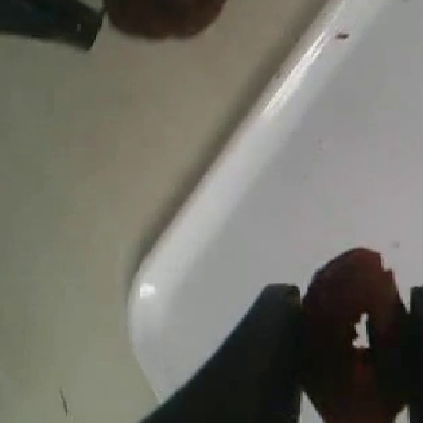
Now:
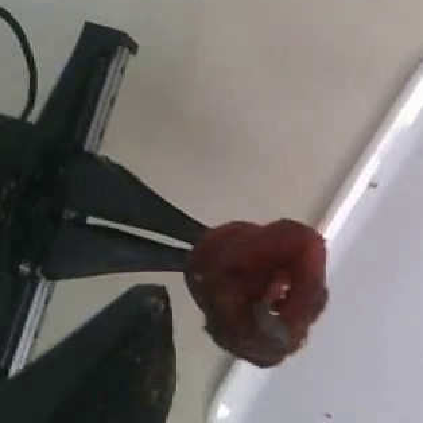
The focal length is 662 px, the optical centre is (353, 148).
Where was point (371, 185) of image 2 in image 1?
[339, 35]
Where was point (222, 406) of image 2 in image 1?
[146, 283]
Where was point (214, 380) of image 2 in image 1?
[140, 250]
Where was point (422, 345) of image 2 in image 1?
[388, 232]
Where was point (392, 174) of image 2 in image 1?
[368, 23]
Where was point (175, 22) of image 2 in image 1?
out of view
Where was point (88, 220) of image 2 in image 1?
moved
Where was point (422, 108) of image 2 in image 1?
out of view
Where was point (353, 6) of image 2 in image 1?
out of view
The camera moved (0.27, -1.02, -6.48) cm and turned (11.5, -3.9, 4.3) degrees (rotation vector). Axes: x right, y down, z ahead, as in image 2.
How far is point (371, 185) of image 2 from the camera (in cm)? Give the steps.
Same point in image 1: (339, 35)
Lens distortion: small
With the camera's turn undone = (339, 35) rotated by (-11.5, 3.9, -4.3) degrees = (381, 169)
Shift in y = 169 − 185 = -16 px
Pixels from centre = 169 − 148 = 21 px
Depth = (focal length × move down − pixels from centre × move ahead) ÷ shift = (662 × (-1.02) − 21 × (-6.48)) ÷ (-16) = (-675.24 − (-136.08)) ÷ (-16) = -539.16 ÷ (-16) = 33.7 cm
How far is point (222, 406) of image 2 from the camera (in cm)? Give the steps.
Same point in image 1: (146, 283)
Lens distortion: small
With the camera's turn undone = (146, 283) rotated by (-11.5, 3.9, -4.3) degrees = (199, 440)
Shift in y = 440 − 406 = 34 px
Pixels from centre = 440 − 148 = 292 px
Depth = (focal length × move down − pixels from centre × move ahead) ÷ shift = (662 × (-1.02) − 292 × (-6.48)) ÷ 34 = (-675.24 − (-1892.16)) ÷ 34 = 1216.92 ÷ 34 = 35.8 cm
